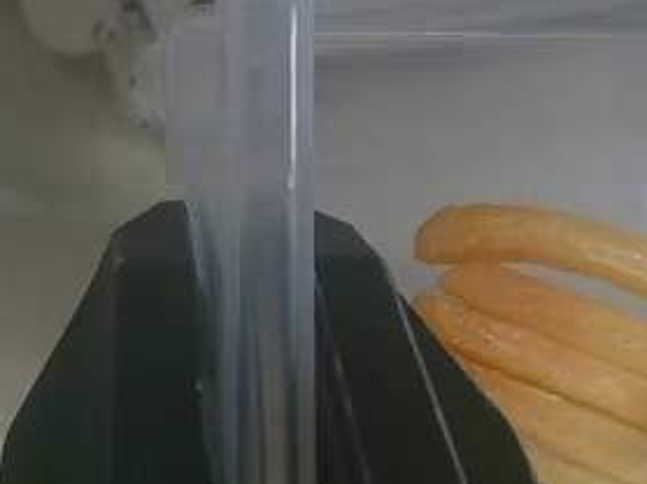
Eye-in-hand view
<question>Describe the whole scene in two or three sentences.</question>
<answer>Two dark gripper fingers reach in from the bottom of the view, with a tall, translucent plastic-looking strip in front of them. On the right, several long, orange-tan pieces that look like fries or breadsticks lie side by side on a pale surface. A whitish object with dark specks is partly visible at the top left.</answer>
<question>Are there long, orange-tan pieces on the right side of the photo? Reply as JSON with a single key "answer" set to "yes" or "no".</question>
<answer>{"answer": "yes"}</answer>
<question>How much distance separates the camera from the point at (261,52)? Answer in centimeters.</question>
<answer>approximately 7.5 centimeters</answer>
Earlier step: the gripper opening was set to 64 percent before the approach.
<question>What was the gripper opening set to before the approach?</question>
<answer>64 percent</answer>
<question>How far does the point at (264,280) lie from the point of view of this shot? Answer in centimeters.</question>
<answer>approximately 7.4 centimeters</answer>
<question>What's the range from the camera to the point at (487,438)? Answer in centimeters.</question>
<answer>approximately 6.8 centimeters</answer>
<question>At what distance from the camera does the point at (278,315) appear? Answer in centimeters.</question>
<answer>approximately 7.3 centimeters</answer>
